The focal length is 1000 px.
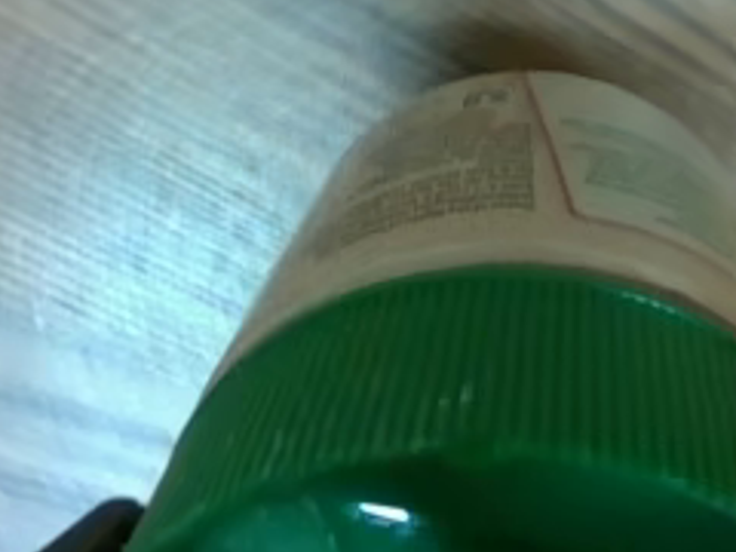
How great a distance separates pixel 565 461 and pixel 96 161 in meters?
0.143

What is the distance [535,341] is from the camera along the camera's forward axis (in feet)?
0.230

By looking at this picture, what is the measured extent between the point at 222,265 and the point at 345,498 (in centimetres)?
12.9

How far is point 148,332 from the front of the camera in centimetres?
20.5

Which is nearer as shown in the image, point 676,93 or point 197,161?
point 676,93

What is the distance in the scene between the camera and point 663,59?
159 millimetres

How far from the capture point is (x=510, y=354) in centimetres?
6.9

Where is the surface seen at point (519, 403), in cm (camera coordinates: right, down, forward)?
(1.0, 0.8, 6.5)

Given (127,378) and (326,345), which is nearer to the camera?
(326,345)

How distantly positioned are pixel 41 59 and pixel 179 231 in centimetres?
3.8

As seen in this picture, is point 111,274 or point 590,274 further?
point 111,274

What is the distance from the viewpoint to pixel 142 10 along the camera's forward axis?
6.75 inches

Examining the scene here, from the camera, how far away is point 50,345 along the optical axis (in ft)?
0.690

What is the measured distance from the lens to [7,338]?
0.693ft

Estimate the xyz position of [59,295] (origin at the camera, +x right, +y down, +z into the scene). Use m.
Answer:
(-0.058, 0.003, 0.204)

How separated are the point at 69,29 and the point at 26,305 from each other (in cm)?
5.8

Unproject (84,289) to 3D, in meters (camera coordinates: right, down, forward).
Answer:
(-0.053, 0.002, 0.202)

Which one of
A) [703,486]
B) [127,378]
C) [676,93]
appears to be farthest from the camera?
[127,378]

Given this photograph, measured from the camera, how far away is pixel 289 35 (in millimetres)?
169

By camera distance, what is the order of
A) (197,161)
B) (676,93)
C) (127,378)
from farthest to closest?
(127,378)
(197,161)
(676,93)

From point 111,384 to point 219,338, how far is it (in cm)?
2.6

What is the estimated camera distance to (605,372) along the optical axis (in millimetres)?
68
